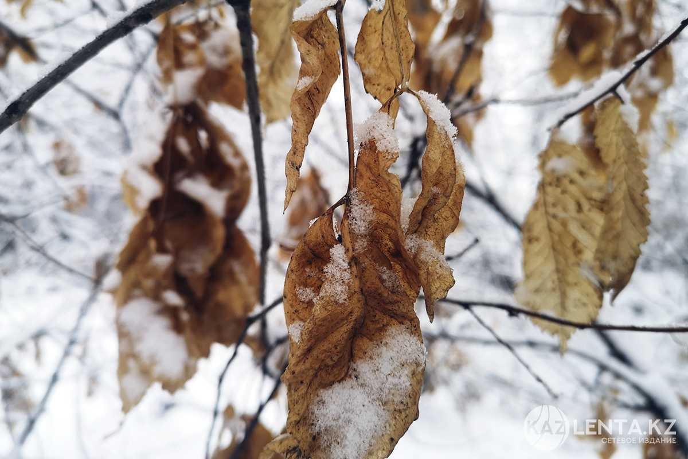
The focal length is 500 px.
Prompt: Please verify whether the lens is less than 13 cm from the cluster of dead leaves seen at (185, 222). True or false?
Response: False

